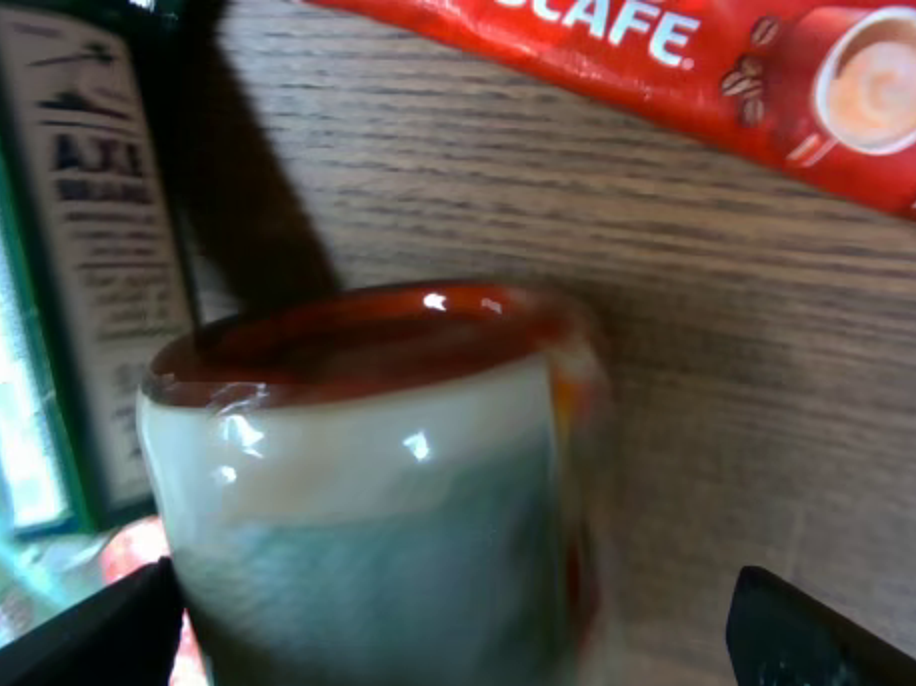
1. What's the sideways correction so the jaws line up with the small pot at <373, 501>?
left by 0.9 cm
